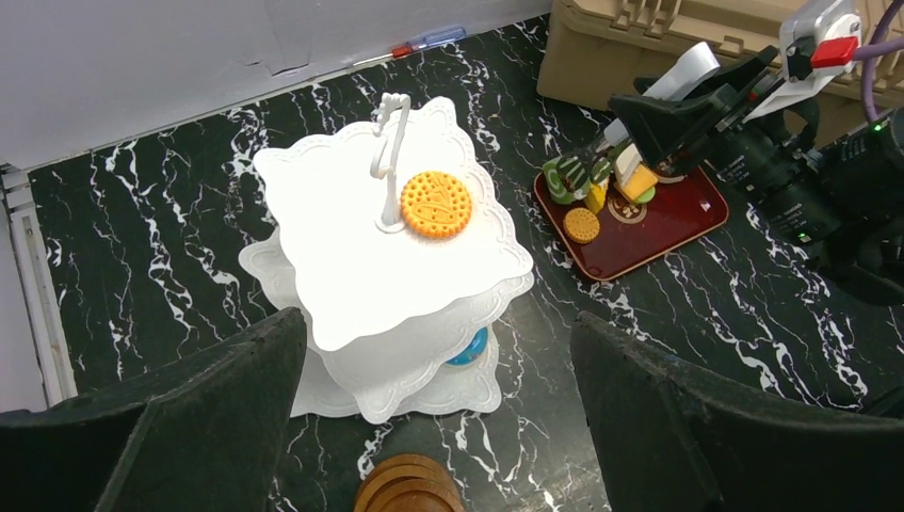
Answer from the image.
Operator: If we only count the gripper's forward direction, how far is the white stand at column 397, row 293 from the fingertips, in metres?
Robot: About 0.086 metres, forward only.
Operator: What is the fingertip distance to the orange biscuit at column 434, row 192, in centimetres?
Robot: Distance is 17.3 centimetres.
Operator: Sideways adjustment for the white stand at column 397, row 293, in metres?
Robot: Best guess: 0.027 metres left.
